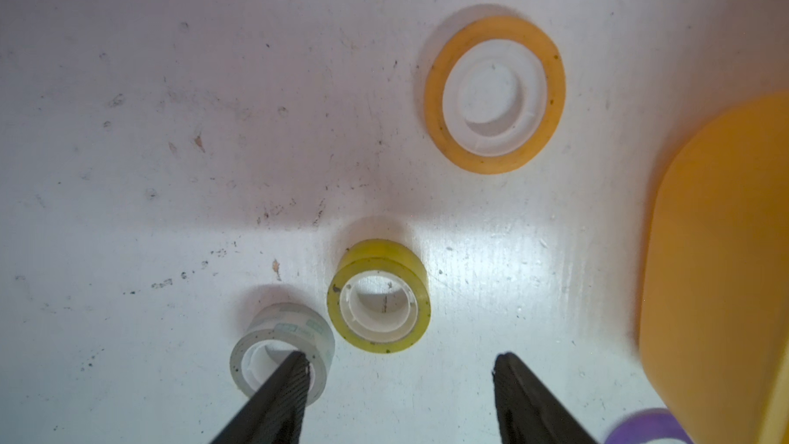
Which way, right or left in the image, would the purple roll at [652, 425] be shoved if the yellow tape roll at [376, 298] were pushed straight into it? Answer: Right
If a scanner read this picture from top to bottom, which of the yellow tape roll at [376, 298] or the purple roll at [652, 425] would get scanned first? Answer: The yellow tape roll
To bring the yellow tape roll at [376, 298] horizontally closer to the purple roll at [652, 425], is moving it rightward in the image the wrong way? Answer: No
